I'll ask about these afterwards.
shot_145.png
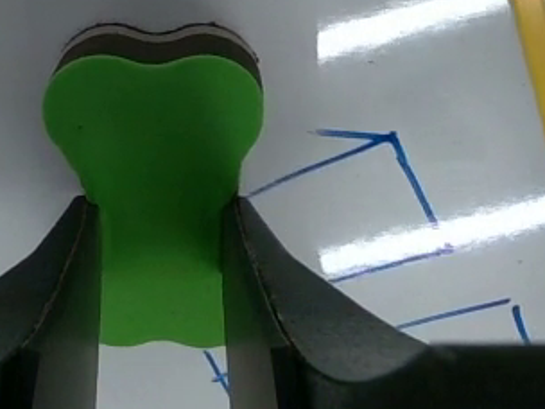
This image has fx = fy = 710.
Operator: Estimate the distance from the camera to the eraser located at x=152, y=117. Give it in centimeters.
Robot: That's 12.6 cm.
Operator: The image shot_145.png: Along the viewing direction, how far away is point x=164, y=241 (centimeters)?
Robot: Its depth is about 14.2 cm.
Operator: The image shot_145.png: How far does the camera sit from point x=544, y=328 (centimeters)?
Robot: Somewhere near 18.7 cm.
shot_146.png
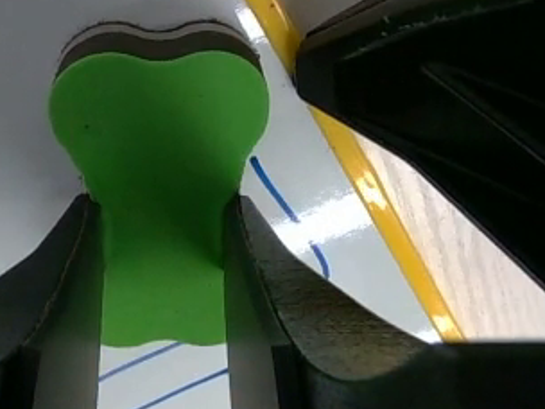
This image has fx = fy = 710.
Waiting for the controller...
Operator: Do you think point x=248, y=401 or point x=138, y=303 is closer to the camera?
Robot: Point x=248, y=401, I think.
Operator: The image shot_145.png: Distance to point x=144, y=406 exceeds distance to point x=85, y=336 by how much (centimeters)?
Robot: It's 10.7 cm farther away.
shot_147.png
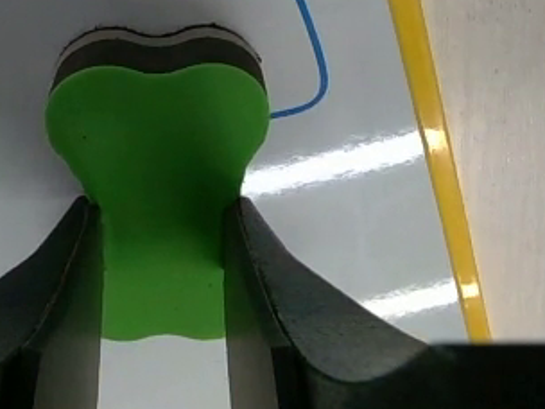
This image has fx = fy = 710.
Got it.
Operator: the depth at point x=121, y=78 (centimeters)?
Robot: Looks like 11.9 cm.
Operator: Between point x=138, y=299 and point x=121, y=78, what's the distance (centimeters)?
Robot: roughly 5.2 cm
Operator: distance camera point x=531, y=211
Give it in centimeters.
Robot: Close to 18.0 cm.
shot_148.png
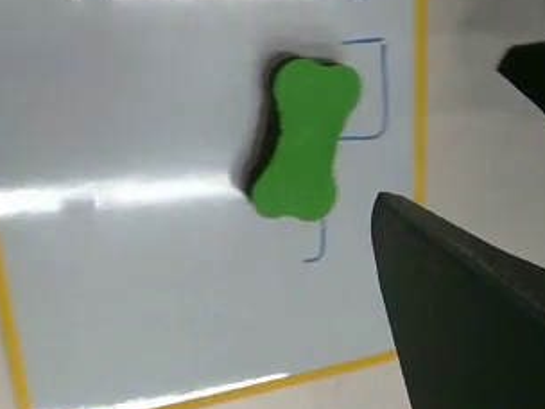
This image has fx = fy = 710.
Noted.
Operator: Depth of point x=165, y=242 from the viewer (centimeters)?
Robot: Point x=165, y=242 sits about 32.6 cm away.
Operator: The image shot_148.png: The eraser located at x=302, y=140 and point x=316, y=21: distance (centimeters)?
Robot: Best guess: 5.3 cm.
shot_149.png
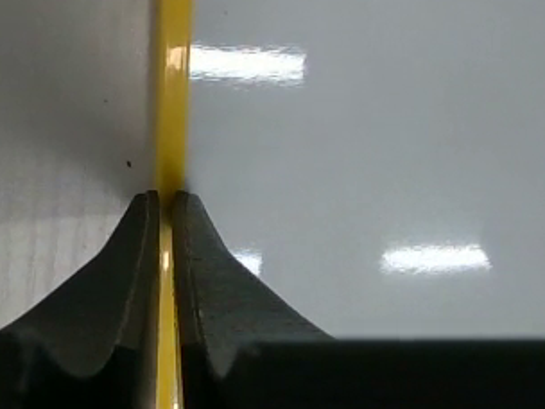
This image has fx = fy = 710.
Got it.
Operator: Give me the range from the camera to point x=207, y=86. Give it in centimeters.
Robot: It's about 13.9 cm away.
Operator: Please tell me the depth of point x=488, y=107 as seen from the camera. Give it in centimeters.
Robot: I'd say 16.3 cm.
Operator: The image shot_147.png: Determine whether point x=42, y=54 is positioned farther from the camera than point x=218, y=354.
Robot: Nope.
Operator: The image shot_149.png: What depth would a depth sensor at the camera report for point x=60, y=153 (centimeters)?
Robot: Estimated at 13.9 cm.
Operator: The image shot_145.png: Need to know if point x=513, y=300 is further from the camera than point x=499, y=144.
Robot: Yep.
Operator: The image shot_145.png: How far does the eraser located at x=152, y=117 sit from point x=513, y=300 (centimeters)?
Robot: It's about 10.3 cm.
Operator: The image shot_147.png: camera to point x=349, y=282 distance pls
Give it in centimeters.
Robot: Somewhere near 18.8 cm.
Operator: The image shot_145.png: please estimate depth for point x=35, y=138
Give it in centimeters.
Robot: About 14.9 cm.
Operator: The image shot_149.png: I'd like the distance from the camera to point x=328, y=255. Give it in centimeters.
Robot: Point x=328, y=255 sits about 17.5 cm away.
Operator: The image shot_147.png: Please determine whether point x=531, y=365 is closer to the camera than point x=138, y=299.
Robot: Yep.
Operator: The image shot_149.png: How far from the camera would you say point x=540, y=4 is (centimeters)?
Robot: 15.3 cm, roughly.
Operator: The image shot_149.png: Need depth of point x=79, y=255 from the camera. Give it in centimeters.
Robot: The depth is 15.4 cm.
